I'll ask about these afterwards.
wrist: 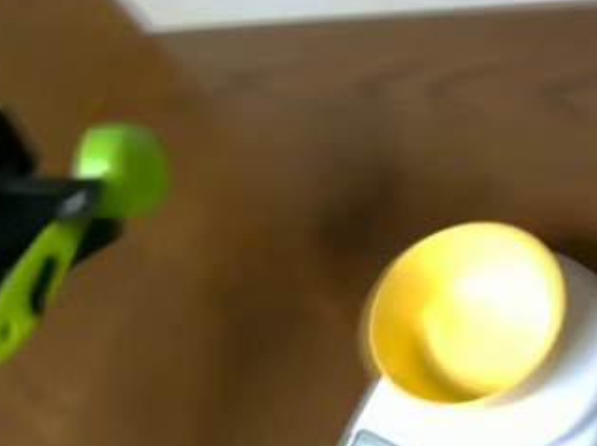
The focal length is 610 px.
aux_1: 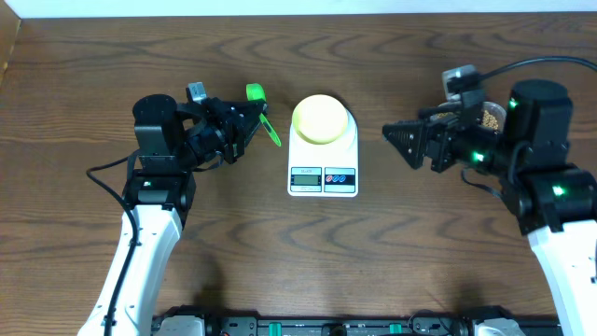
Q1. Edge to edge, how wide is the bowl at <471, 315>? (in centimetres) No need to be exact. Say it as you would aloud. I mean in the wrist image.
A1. Twelve centimetres.

